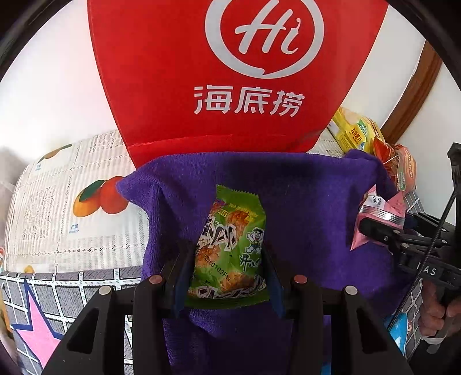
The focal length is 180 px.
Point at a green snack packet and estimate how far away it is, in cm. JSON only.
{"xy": [230, 245], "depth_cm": 9.7}
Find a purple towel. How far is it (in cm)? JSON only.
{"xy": [302, 196], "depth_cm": 18.9}
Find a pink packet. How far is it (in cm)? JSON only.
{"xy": [377, 210], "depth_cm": 13.9}
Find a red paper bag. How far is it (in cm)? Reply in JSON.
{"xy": [230, 72], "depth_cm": 10.0}
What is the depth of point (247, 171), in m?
0.173
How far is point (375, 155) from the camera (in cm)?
22.7
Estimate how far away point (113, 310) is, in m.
0.054
